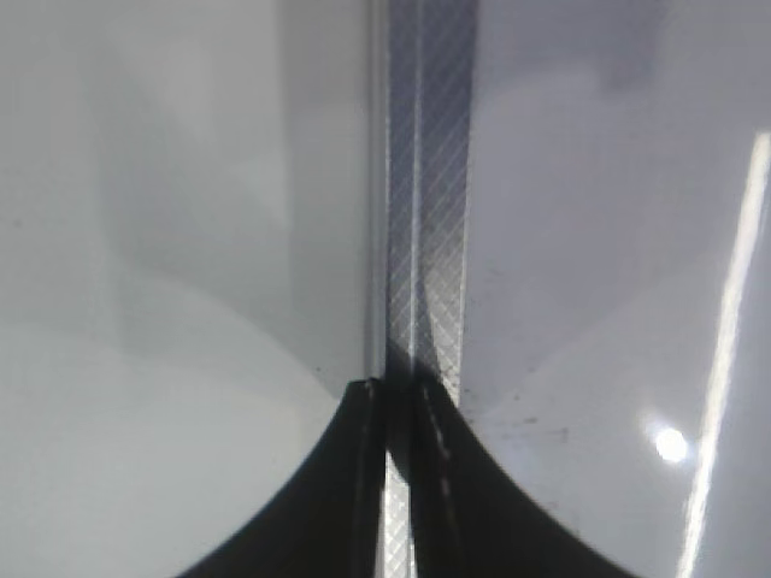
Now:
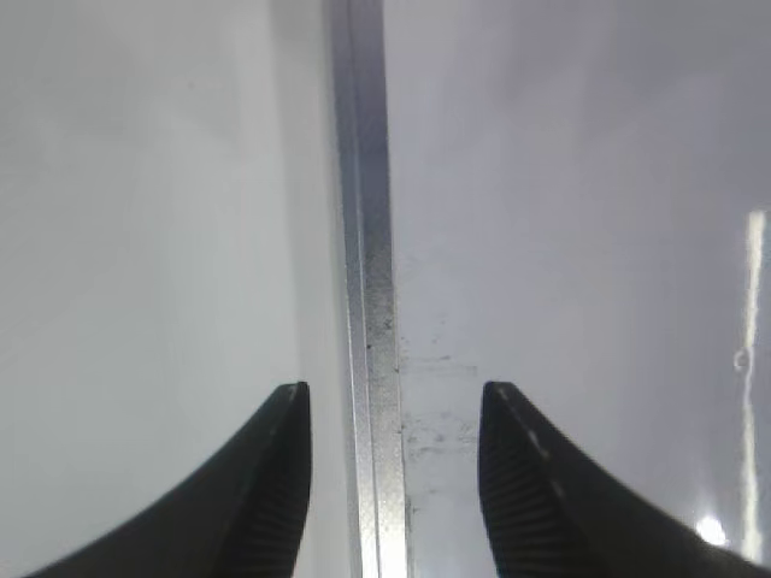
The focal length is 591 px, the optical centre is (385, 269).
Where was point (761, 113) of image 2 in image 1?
out of view
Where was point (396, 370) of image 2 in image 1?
hidden
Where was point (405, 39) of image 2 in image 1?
out of view
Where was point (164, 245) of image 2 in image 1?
[75, 212]
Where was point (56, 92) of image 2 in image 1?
out of view
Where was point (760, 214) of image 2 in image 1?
out of view
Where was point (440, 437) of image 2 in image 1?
hidden
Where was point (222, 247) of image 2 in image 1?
[178, 218]
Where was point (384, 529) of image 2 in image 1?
out of view
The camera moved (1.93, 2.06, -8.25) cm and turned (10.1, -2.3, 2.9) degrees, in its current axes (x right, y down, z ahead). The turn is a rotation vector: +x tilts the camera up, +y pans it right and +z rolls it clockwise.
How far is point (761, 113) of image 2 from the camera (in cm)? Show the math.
In image 1: out of view, so can't triangulate
Depth: about 22.8 cm
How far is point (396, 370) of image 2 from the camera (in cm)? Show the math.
In image 1: hidden, so can't triangulate
Depth: about 21.6 cm
